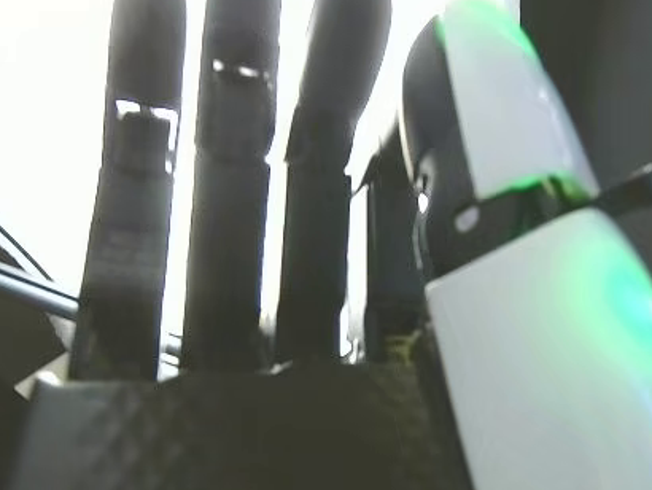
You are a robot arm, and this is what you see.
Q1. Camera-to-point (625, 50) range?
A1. About 72.9 cm

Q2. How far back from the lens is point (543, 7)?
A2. About 76.4 cm

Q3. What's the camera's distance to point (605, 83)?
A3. About 77.3 cm

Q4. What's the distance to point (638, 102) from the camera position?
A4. About 75.6 cm

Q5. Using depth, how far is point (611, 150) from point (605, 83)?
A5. About 11.5 cm

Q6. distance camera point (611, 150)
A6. About 82.2 cm

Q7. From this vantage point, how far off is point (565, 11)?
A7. About 75.0 cm

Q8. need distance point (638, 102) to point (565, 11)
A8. About 18.0 cm

